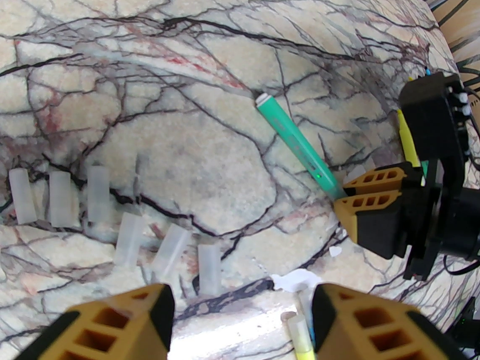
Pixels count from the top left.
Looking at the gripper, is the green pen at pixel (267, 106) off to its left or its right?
Right.

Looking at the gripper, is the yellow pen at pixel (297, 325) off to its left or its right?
Right.

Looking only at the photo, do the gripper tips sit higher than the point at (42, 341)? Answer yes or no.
Yes.

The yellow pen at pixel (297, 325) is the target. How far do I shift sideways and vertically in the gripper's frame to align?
52 mm to the right, 133 mm down.

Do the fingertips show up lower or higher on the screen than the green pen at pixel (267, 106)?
Lower.

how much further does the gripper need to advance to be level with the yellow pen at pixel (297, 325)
51 mm.

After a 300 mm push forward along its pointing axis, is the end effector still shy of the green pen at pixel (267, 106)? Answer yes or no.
No.

